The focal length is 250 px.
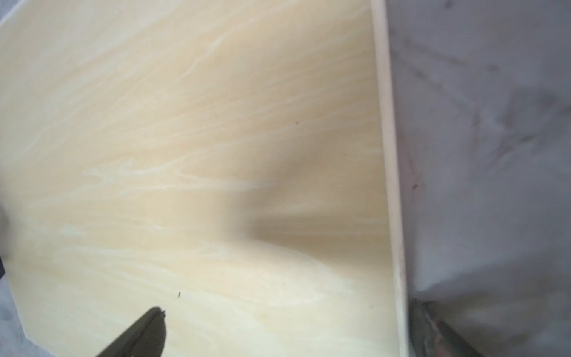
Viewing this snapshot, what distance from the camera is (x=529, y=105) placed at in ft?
0.222

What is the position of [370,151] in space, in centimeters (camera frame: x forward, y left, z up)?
(8.8, -3.0, 0.9)

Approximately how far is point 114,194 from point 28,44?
0.122 meters

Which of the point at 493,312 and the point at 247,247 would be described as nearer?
the point at 493,312

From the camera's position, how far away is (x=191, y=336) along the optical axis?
157mm

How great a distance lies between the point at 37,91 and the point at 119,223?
11.5cm

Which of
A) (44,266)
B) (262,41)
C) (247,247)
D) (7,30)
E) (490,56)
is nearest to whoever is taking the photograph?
(490,56)

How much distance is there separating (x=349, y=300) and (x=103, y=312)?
205 mm

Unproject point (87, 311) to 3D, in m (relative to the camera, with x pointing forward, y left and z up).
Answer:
(0.221, 0.170, -0.106)

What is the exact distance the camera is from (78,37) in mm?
149

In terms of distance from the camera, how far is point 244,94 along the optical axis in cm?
10.4

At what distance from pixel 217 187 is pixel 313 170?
0.050 m

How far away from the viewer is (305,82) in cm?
9.3

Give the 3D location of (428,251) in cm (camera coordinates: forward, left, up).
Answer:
(8.6, -4.9, -2.3)

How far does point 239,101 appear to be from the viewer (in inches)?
4.17

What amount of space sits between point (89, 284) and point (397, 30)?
10.32 inches

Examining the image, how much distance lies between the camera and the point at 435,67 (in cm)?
7.5

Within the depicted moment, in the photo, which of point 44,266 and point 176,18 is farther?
point 44,266

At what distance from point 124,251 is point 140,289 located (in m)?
0.026

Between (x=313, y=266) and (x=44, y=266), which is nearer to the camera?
(x=313, y=266)

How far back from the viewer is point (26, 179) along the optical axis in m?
0.225

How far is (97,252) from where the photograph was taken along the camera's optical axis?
189mm

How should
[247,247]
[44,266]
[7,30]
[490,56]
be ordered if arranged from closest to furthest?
[490,56] < [247,247] < [7,30] < [44,266]
